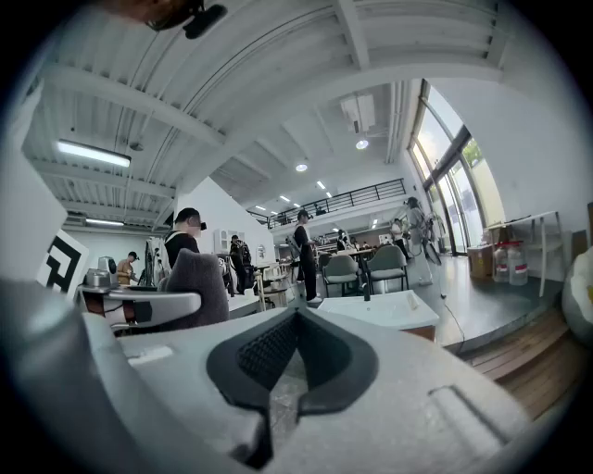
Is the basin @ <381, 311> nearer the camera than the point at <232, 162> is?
yes
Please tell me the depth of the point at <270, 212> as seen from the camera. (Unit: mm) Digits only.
7433
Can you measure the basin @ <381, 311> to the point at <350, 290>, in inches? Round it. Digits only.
75
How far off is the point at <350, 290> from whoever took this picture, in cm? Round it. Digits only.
239
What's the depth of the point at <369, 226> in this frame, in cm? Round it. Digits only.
624
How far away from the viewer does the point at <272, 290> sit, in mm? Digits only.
1876
